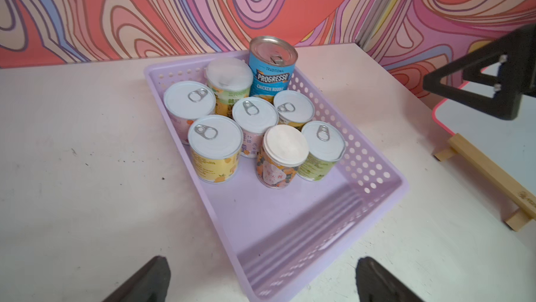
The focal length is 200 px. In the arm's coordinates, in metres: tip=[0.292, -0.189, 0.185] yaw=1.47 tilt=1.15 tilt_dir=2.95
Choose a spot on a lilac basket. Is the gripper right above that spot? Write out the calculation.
Lilac basket: at (285, 232)
Where the gripper would land: (233, 300)
Gap right in the picture ≈ 0.068 m
Gap up in the picture ≈ 0.076 m
Picture right, in the arm's axes = (cos(yaw), sin(yaw)) = (cos(1.47), sin(1.47)) = (0.101, 0.995)
Picture up, in the arm's axes = (-sin(yaw), cos(yaw)) = (-0.995, 0.101)
Move = gap right × picture right + gap up × picture up = 0.068 × (0.101, 0.995) + 0.076 × (-0.995, 0.101) = (-0.069, 0.075) m
New position = tip + move = (0.292, -0.189) + (-0.069, 0.075) = (0.223, -0.114) m
Length of the move = √((-0.069)² + 0.075²) = 0.102 m
Lined up (within 0.02 m)? 0.102 ≥ 0.02, so no
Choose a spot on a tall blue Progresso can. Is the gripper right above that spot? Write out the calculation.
Tall blue Progresso can: at (273, 56)
Where the gripper would land: (233, 300)
Gap right in the picture ≈ 0.031 m
Gap up in the picture ≈ 0.310 m
Picture right, in the arm's axes = (cos(yaw), sin(yaw)) = (cos(1.47), sin(1.47)) = (0.101, 0.995)
Picture up, in the arm's axes = (-sin(yaw), cos(yaw)) = (-0.995, 0.101)
Move = gap right × picture right + gap up × picture up = 0.031 × (0.101, 0.995) + 0.310 × (-0.995, 0.101) = (-0.305, 0.062) m
New position = tip + move = (0.292, -0.189) + (-0.305, 0.062) = (-0.013, -0.127) m
Length of the move = √((-0.305)² + 0.062²) = 0.311 m
Lined up (within 0.02 m)? 0.311 ≥ 0.02, so no
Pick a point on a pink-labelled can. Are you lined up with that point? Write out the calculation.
Pink-labelled can: at (253, 112)
Where the gripper would land: (233, 300)
Gap right in the picture ≈ 0.008 m
Gap up in the picture ≈ 0.229 m
Picture right, in the arm's axes = (cos(yaw), sin(yaw)) = (cos(1.47), sin(1.47)) = (0.101, 0.995)
Picture up, in the arm's axes = (-sin(yaw), cos(yaw)) = (-0.995, 0.101)
Move = gap right × picture right + gap up × picture up = 0.008 × (0.101, 0.995) + 0.229 × (-0.995, 0.101) = (-0.227, 0.031) m
New position = tip + move = (0.292, -0.189) + (-0.227, 0.031) = (0.065, -0.158) m
Length of the move = √((-0.227)² + 0.031²) = 0.229 m
Lined up (within 0.02 m)? 0.229 ≥ 0.02, so no
